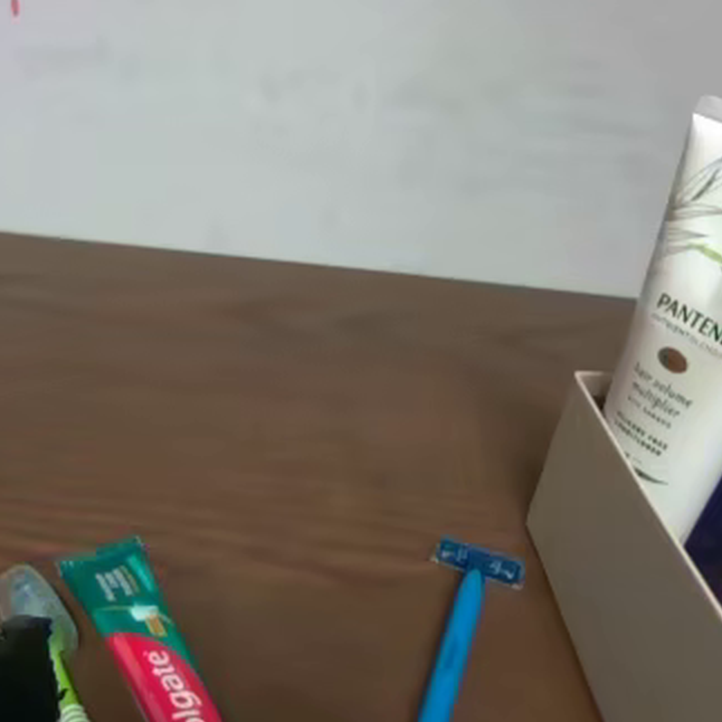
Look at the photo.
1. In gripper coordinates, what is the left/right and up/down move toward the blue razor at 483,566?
4.4 cm to the right and 14.7 cm down
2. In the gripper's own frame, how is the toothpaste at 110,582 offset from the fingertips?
10.9 cm to the left, 12.0 cm down and 15.2 cm forward
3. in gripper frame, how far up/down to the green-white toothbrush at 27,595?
10.9 cm down
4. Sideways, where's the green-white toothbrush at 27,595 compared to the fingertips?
13.0 cm to the left
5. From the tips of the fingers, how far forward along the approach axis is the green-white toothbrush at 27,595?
approximately 13.1 cm
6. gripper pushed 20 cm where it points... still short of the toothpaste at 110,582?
no
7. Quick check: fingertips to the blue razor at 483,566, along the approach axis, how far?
approximately 19.4 cm
